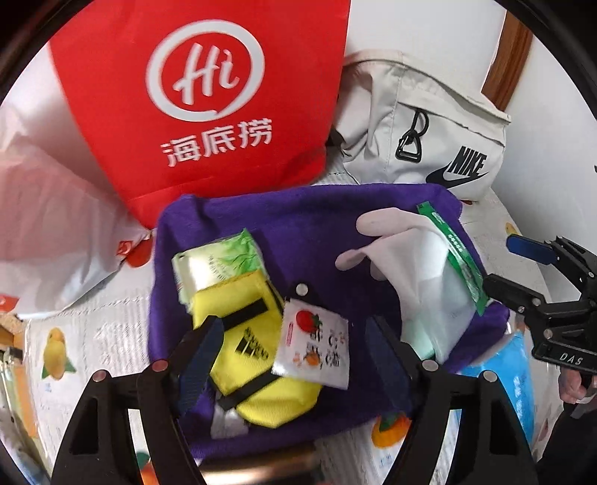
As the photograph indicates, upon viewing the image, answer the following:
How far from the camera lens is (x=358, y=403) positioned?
6.32 inches

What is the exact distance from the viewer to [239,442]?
11.6 centimetres

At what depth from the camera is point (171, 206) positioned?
0.616 ft

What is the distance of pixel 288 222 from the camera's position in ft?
0.77

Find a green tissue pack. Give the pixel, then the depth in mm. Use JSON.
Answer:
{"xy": [220, 261], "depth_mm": 184}

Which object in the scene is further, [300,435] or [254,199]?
[254,199]

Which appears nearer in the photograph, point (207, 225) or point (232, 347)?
point (232, 347)

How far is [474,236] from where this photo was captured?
0.27m

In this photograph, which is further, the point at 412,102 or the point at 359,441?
the point at 412,102

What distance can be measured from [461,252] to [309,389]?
7.41 inches

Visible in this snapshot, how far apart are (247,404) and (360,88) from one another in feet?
1.01

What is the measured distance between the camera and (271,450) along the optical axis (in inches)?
4.49

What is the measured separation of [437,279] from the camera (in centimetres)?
16.2

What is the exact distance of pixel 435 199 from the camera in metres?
0.25

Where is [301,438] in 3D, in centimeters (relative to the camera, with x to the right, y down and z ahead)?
(0.4, 12.0, 11.9)

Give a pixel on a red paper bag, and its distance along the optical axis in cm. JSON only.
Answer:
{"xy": [209, 101], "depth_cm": 13.4}

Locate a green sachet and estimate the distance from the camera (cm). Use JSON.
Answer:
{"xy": [455, 254], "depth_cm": 17.9}

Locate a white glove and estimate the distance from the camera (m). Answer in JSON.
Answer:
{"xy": [410, 257], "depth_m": 0.157}

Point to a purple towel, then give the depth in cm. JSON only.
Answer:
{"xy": [299, 224], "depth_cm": 23.6}

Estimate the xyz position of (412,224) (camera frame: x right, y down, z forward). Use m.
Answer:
(0.092, -0.027, 0.161)

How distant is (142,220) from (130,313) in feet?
0.34

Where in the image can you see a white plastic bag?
(49, 231)

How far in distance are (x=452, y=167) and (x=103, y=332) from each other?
1.468 ft
